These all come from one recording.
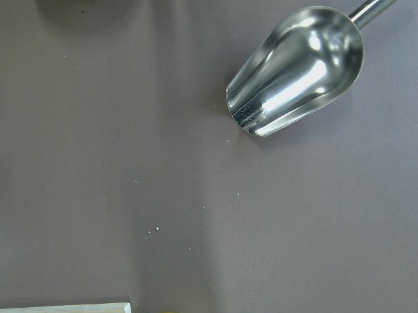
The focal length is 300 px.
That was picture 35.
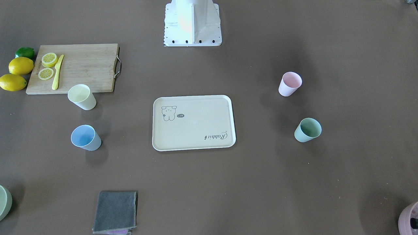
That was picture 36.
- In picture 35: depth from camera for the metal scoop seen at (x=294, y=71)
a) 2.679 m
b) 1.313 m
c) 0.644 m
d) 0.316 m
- d)
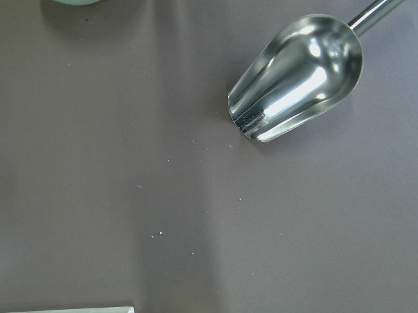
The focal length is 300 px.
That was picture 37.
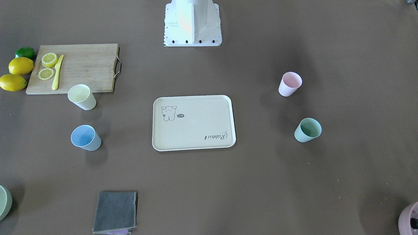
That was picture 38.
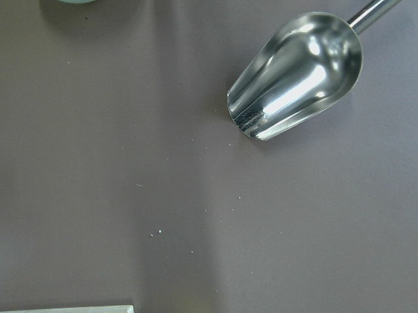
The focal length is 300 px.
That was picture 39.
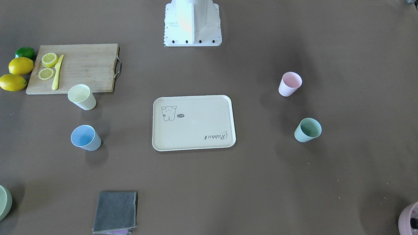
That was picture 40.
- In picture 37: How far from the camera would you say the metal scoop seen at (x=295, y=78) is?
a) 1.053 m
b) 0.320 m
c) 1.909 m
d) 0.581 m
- b)
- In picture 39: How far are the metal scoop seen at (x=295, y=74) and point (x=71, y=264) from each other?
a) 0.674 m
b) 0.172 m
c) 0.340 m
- c)
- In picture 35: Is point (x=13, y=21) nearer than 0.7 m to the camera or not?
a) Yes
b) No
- a)
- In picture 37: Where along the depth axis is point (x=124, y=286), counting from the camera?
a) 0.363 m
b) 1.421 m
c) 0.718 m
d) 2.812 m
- a)
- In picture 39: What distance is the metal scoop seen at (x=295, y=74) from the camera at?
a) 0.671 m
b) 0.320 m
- b)
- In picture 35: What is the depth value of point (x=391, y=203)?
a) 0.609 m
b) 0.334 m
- b)
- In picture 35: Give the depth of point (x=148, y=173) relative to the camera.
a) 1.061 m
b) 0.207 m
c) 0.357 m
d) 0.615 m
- c)
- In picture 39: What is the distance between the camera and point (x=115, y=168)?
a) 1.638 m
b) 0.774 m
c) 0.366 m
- c)
